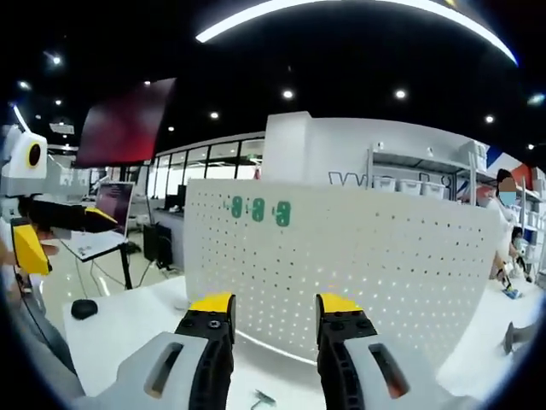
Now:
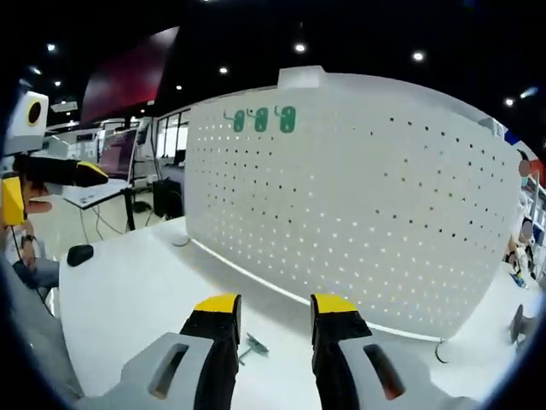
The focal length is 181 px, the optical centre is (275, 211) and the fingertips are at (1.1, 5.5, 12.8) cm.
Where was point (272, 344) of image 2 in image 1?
[279, 397]
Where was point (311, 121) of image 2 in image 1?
[305, 217]
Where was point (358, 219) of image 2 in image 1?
[351, 274]
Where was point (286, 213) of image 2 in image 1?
[284, 283]
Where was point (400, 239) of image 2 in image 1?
[389, 285]
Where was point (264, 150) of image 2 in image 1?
[261, 235]
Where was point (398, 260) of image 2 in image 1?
[389, 301]
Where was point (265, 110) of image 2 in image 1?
[262, 201]
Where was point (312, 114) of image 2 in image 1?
[306, 210]
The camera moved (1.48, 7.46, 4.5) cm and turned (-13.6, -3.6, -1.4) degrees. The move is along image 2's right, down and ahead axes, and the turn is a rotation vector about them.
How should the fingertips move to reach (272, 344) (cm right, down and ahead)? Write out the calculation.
Match in image 1: (279, 397)
Lens distortion: too large to triangulate
Depth ~ 21.5 cm
Right of the camera ~ -0.5 cm
Down from the camera ~ 19.8 cm
From the fingertips = (right, down, depth) - fingertips = (-0.5, 19.8, 21.5) - (1.1, 5.5, 12.8) = (-1.6, 14.3, 8.7) cm
Is that point where the fingertips would close? no
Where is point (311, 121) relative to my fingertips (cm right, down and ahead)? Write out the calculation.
Match in image 1: (305, 217)
Lens distortion: too large to triangulate
Depth ~ 23.8 cm
Right of the camera ~ 5.3 cm
Down from the camera ~ -13.2 cm
From the fingertips = (right, down, depth) - fingertips = (5.3, -13.2, 23.8) - (1.1, 5.5, 12.8) = (4.2, -18.7, 11.0) cm
Is that point where the fingertips would close? no
